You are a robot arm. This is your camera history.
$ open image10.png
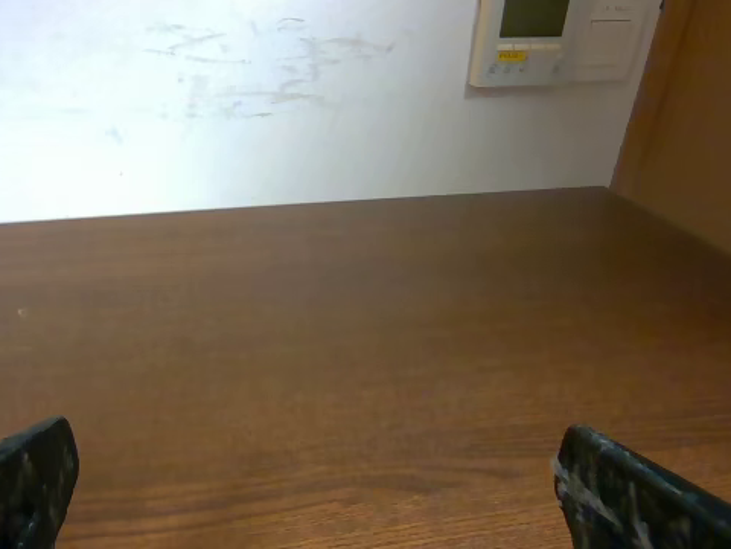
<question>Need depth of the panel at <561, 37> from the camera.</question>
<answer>0.606m.</answer>
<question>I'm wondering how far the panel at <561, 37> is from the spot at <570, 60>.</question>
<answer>0.032m.</answer>
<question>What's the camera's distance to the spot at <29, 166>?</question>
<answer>0.517m.</answer>
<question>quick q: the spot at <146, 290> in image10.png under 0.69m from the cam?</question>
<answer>Yes.</answer>
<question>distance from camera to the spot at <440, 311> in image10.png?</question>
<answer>0.438m.</answer>
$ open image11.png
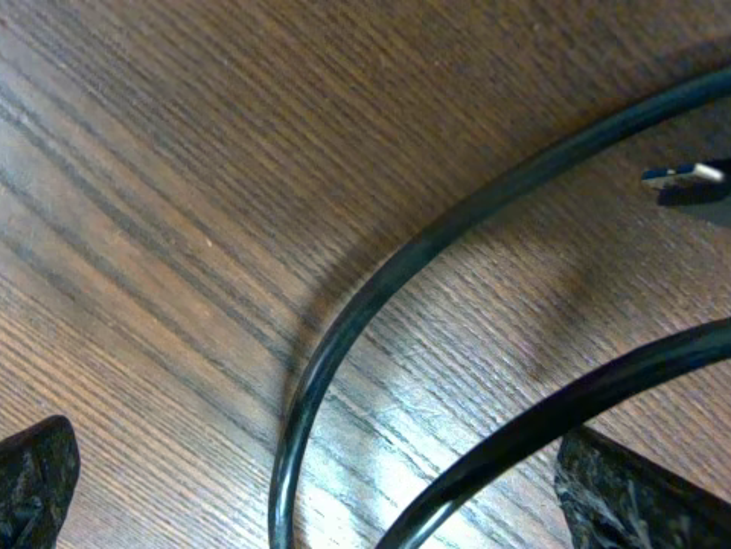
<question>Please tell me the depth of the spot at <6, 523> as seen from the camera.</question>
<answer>0.070m.</answer>
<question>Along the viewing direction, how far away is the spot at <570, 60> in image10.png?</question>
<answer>0.624m.</answer>
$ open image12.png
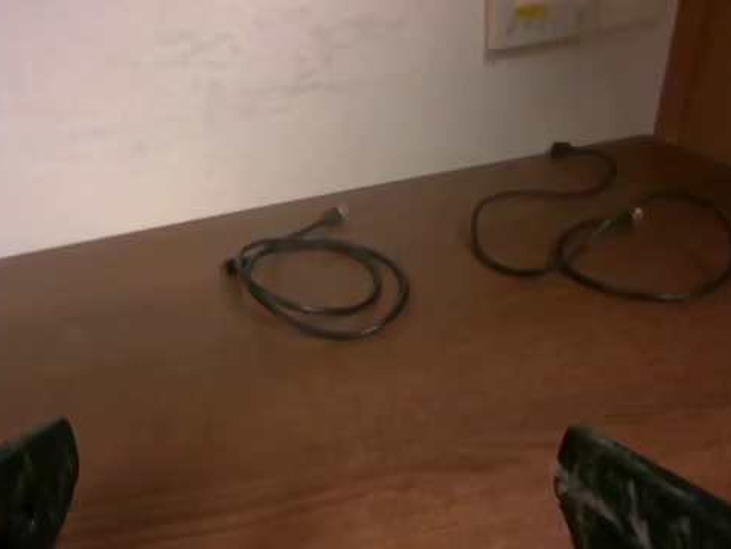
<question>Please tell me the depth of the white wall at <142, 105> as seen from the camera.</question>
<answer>0.520m.</answer>
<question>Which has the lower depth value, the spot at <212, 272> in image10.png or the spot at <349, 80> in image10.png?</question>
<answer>The spot at <212, 272> in image10.png.</answer>
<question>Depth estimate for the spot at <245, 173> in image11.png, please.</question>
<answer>0.098m.</answer>
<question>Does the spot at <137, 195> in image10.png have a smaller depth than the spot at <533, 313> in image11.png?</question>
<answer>No.</answer>
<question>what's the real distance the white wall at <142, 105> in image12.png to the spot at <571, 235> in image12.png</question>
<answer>0.464m.</answer>
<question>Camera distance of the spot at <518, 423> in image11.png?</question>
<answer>0.099m.</answer>
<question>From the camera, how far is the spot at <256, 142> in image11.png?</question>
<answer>0.097m.</answer>
